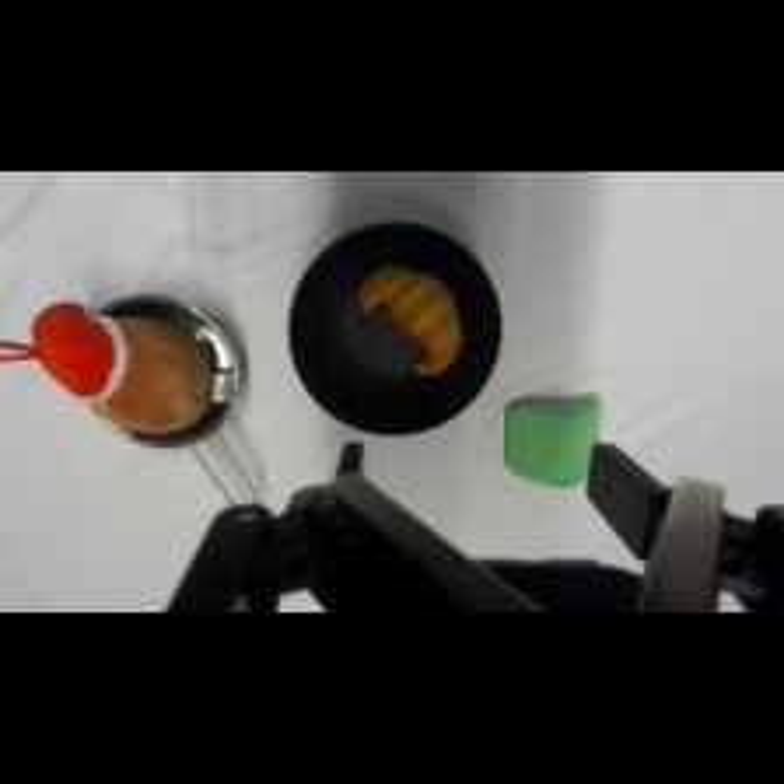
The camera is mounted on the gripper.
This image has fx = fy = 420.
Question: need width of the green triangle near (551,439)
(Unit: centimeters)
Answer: 8.8 cm

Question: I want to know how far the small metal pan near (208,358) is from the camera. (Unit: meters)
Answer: 0.393 m

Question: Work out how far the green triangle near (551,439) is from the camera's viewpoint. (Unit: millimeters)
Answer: 410 mm

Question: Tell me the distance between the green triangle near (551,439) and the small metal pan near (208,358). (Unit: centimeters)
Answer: 33.4 cm

